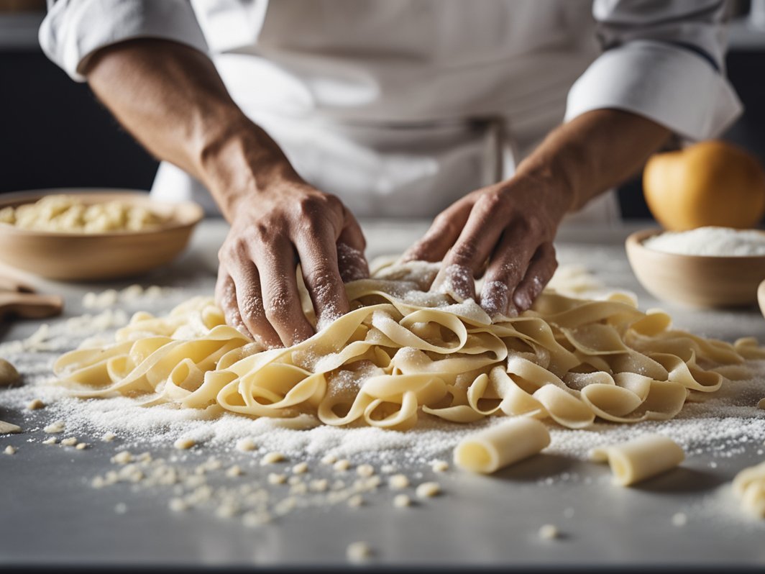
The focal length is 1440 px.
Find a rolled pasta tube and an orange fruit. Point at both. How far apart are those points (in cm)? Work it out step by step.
Rolled pasta tube: pixel (502, 445), depth ≈ 85.1 cm
Orange fruit: pixel (707, 187), depth ≈ 135.3 cm
Gap across the image ≈ 28.8 cm
Depth gap = 135.3 − 85.1 = 50.2 cm
Total distance = √(gap across the image² + depth gap²) = √(28.8² + 50.2²) = 57.9 cm
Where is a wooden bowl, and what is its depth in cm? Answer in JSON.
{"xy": [705, 272], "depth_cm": 113.0}
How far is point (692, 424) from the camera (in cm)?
92.1
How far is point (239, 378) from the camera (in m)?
0.94
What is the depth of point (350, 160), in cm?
136.5
